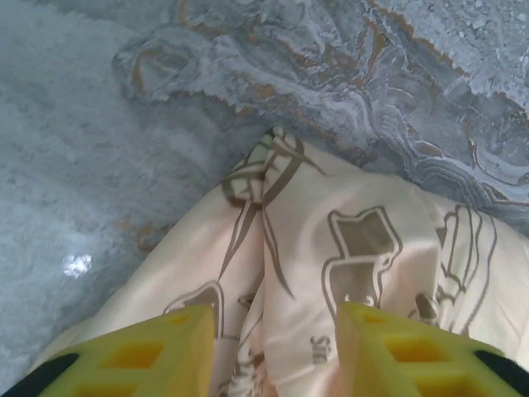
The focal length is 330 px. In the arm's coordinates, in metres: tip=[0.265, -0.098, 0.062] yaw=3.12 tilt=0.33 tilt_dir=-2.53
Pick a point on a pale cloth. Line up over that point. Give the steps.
Pale cloth: pixel (302, 231)
Spot straight below the gripper: (244, 256)
Error right in the picture ~ 0.016 m
Error up in the picture ~ 0.018 m
Picture right, in the arm's axes = (cos(yaw), sin(yaw)) = (cos(3.12), sin(3.12)) = (-1.000, 0.022)
Picture up, in the arm's axes = (-sin(yaw), cos(yaw)) = (-0.022, -1.000)
Move = error right * picture right + error up * picture up = 0.016 * (-1.000, 0.022) + 0.018 * (-0.022, -1.000) = (-0.016, -0.018) m
Target = tip + move = (0.265, -0.098) + (-0.016, -0.018) = (0.249, -0.116) m
Length of the move = sqrt((-0.016)**2 + (-0.018)**2) = 0.024 m
Lined up before the move (within 0.02 m)? 0.024 >= 0.02, so no
